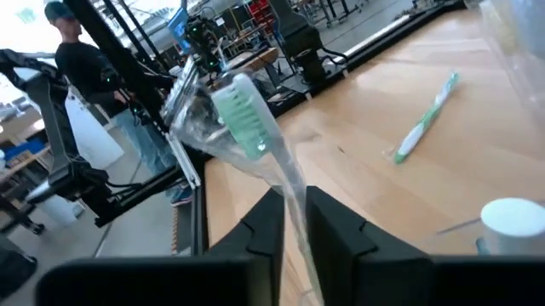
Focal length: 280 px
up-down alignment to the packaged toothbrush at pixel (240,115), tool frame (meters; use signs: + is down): -0.030
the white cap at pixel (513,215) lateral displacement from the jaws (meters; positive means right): 0.075
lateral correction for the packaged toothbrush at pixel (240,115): left
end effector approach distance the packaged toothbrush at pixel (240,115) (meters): 0.013
